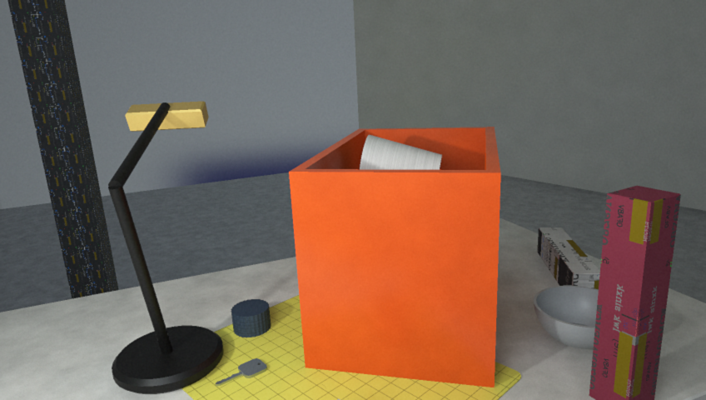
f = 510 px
Operator: From where this photo was taken, how far away is the box near (633, 292)? Reply in plain English.
Robot: I'd estimate 17.0 inches.
Operator: Camera-to-surface at (310, 238) range? Reply in plain English.
Robot: Approximately 20.2 inches.
Operator: distance camera the cap near (251, 317)
Reply in plain English.
Robot: It's 24.3 inches away.
Operator: Distance of the bowl near (569, 310) from camera < 10 inches? True or false?
Robot: false
Operator: What is the distance between the camera and the surface at (29, 350)? Reply in plain English.
Robot: It's 24.5 inches away.
